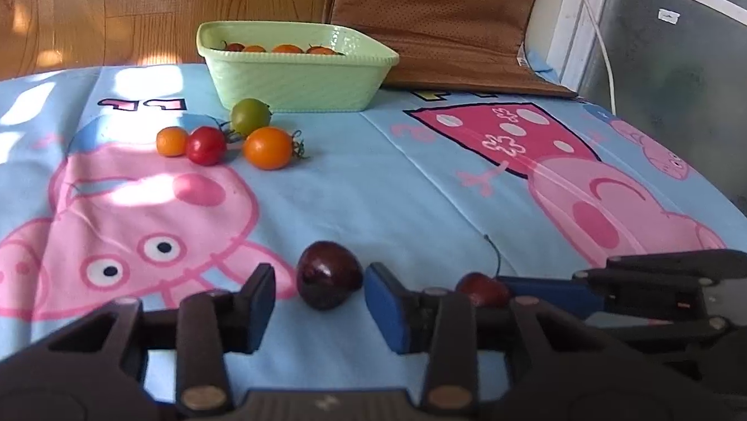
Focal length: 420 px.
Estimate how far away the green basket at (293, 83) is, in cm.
34.8
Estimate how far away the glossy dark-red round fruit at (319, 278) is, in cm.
17.6
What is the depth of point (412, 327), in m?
0.104
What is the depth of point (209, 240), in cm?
20.1
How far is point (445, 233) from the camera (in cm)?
23.0
